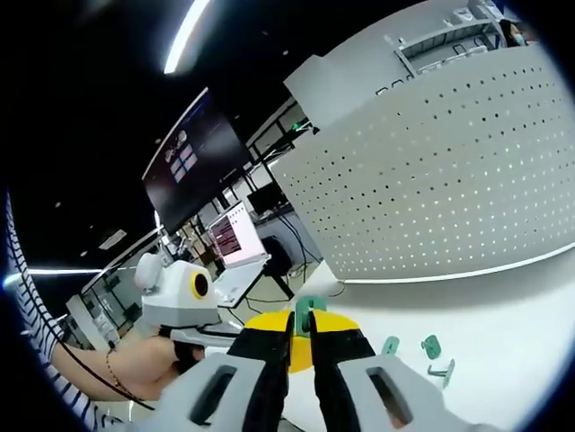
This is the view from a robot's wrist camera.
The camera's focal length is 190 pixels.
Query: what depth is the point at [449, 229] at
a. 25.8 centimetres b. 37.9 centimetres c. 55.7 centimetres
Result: a
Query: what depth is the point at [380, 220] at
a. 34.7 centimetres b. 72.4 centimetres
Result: a
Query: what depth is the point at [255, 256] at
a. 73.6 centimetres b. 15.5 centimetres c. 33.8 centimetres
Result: a
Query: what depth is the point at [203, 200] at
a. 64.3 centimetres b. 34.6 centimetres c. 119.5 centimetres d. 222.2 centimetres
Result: a
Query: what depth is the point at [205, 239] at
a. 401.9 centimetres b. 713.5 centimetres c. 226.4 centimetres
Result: a
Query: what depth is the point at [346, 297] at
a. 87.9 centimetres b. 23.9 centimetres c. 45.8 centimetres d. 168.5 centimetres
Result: c
